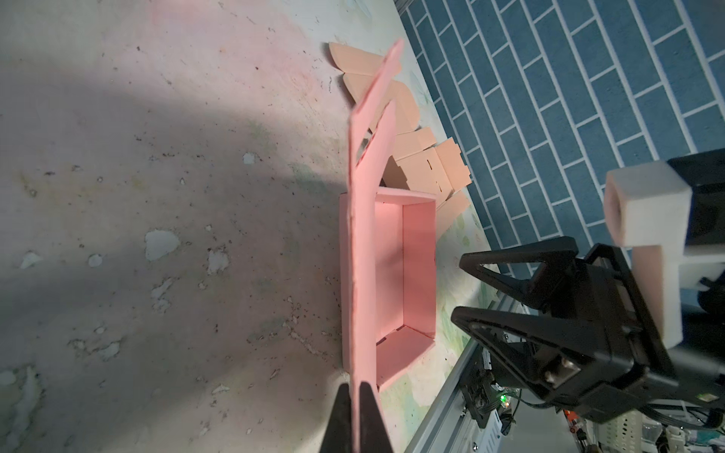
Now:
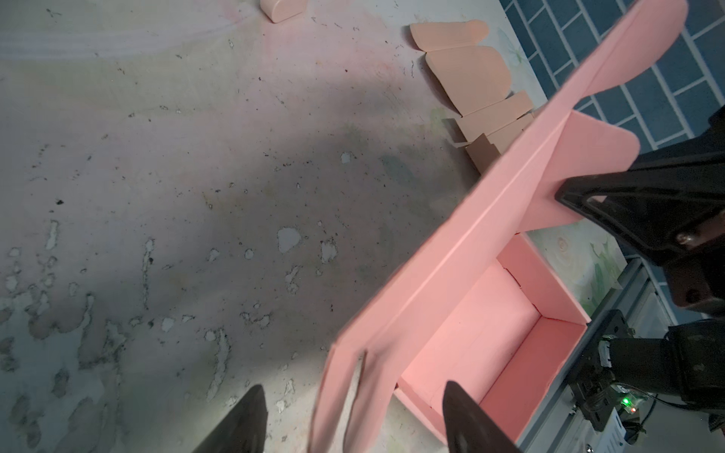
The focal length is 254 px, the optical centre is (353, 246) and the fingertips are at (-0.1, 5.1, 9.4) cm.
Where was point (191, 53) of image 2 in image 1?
out of view
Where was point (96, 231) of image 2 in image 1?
out of view
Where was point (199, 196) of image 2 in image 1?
[14, 176]
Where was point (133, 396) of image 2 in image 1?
out of view
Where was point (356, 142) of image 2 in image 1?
[263, 144]
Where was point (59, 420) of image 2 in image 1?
out of view
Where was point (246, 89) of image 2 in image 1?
[116, 56]
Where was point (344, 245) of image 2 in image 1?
[239, 254]
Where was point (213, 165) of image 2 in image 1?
[46, 138]
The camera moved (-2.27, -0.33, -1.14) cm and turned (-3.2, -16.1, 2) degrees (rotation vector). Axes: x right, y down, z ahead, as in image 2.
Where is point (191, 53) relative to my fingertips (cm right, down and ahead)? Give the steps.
Same point in image 1: out of view, so can't triangulate
Depth ≈ 21.2 cm
Right of the camera ≈ -13.4 cm
Down from the camera ≈ -15.1 cm
From the fingertips = (right, down, depth) − fingertips = (-13.4, -15.1, 21.2) − (-0.1, 5.1, 9.4) = (-13.3, -20.2, 11.8) cm
Is that point where the fingertips would close? no
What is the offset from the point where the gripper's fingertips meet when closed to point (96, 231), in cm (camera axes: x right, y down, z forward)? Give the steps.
Same point in image 1: out of view, so can't triangulate
Depth ≈ 15.6 cm
Right of the camera = (x − centre x) × depth ÷ focal length = (96 − 353) × 15.6 ÷ 254 = -15.8 cm
Down from the camera = (y − centre y) × depth ÷ focal length = (231 − 246) × 15.6 ÷ 254 = -0.9 cm
From the fingertips = (right, down, depth) − fingertips = (-15.8, -0.9, 15.6) − (-0.1, 5.1, 9.4) = (-15.7, -6.0, 6.2) cm
Is that point where the fingertips would close? no
